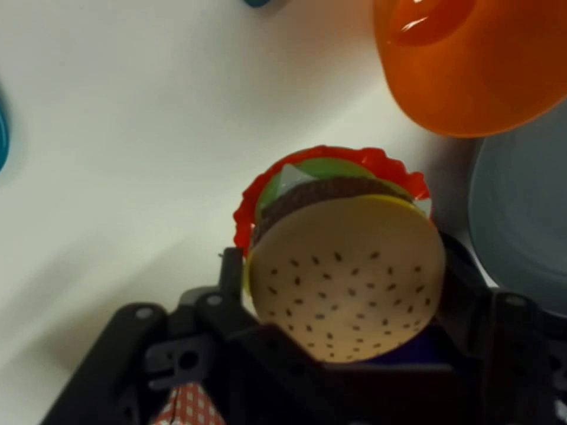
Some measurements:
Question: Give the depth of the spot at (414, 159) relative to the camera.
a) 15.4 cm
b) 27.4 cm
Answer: b

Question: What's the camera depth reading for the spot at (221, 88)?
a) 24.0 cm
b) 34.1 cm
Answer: a

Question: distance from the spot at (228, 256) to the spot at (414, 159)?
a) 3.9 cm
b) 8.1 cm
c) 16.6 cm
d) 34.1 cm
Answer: c

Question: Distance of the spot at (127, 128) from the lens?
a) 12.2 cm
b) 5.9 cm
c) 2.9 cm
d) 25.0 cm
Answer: d

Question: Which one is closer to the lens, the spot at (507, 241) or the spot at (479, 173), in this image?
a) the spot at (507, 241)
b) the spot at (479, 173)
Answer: b

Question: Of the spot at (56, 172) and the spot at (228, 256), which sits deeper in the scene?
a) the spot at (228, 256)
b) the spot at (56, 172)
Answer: b

